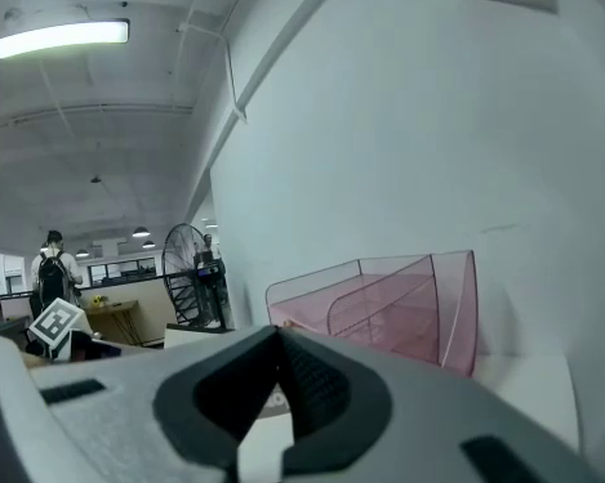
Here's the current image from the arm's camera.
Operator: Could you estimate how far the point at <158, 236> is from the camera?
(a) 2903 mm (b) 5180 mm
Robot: (b)
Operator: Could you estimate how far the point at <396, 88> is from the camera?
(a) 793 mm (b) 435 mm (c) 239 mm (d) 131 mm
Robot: (b)
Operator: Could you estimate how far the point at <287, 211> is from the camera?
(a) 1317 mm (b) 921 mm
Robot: (b)
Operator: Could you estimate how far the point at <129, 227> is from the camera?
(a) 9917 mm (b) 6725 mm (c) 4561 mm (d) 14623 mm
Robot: (c)
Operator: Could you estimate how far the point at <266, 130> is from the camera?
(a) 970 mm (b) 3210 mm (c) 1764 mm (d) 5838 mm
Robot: (a)
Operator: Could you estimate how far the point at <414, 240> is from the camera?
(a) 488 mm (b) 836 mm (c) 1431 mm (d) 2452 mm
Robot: (a)
